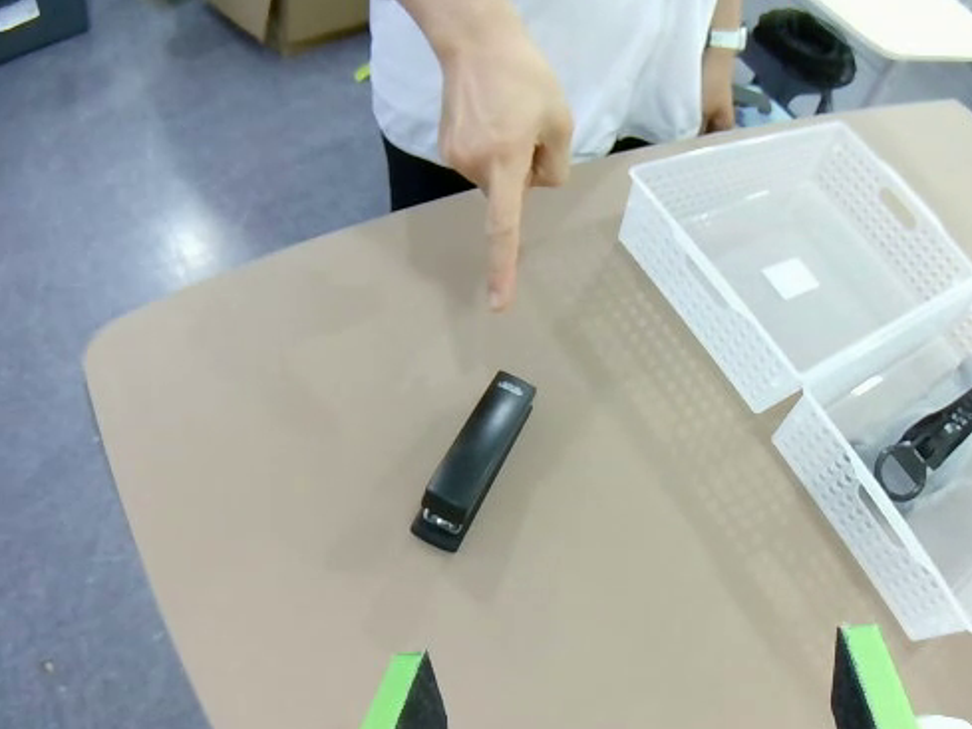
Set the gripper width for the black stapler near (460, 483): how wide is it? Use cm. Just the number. 3.1
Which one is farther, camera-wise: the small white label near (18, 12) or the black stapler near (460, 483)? small white label
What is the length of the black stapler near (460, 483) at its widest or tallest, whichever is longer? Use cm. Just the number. 11.9
